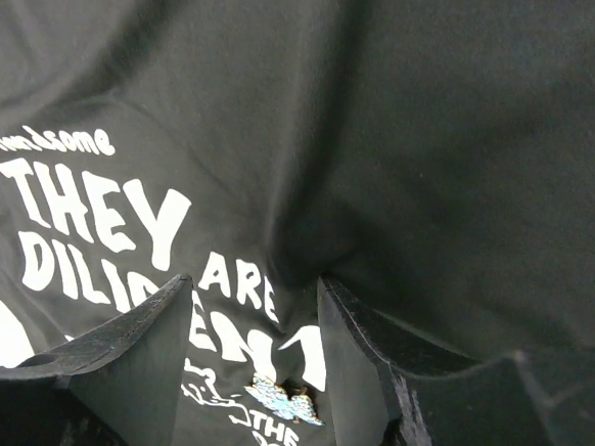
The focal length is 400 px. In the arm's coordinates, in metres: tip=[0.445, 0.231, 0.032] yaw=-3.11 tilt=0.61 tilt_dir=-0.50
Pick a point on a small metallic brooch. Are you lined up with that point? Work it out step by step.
Small metallic brooch: pixel (283, 399)
Where the gripper would land if lowered vertically: (263, 273)
Gap right in the image ≈ 0.009 m
Gap up in the image ≈ -0.075 m
Image right, in the arm's axes = (cos(yaw), sin(yaw)) = (cos(-3.11), sin(-3.11)) = (-1.000, -0.032)
Image up, in the arm's axes = (-sin(yaw), cos(yaw)) = (0.032, -1.000)
Move = gap right * image right + gap up * image up = 0.009 * (-1.000, -0.032) + (-0.075) * (0.032, -1.000) = (-0.011, 0.075) m
Target = tip + move = (0.445, 0.231) + (-0.011, 0.075) = (0.434, 0.306) m
Length of the move = sqrt((-0.011)^2 + 0.075^2) = 0.076 m
Lined up (within 0.02 m)? 0.076 >= 0.02, so no
